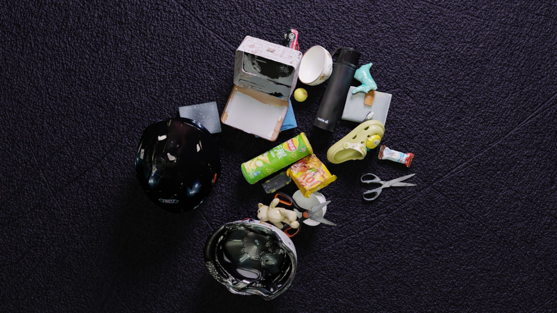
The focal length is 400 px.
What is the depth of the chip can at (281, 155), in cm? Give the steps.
Opposite edges: (243, 176), (309, 142)
True size across the view: about 22.2 cm
Size in pixels = sqrt((309 - 243)^2 + (176 - 142)^2) = 74 px
Depth = focal length * true size / size in pixels = 400 * 22.2 / 74 = 120.0 cm
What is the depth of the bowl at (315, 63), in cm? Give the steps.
Opposite edges: (315, 45), (315, 85)
True size across the view: about 11.5 cm
Size in pixels = 85 - 45 = 40 px
Depth = focal length * true size / size in pixels = 400 * 11.5 / 40 = 115.0 cm
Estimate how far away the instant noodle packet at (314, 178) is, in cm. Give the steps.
Opposite edges: (299, 160), (322, 188)
True size across the view: about 10.6 cm
Size in pixels = sqrt((322 - 299)^2 + (188 - 160)^2) = 36 px
Depth = focal length * true size / size in pixels = 400 * 10.6 / 36 = 117.8 cm
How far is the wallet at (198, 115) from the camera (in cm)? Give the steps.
Opposite edges: (179, 116), (217, 110)
True size across the view: about 11.9 cm
Size in pixels = sqrt((217 - 179)^2 + (116 - 110)^2) = 38 px
Depth = focal length * true size / size in pixels = 400 * 11.9 / 38 = 125.3 cm
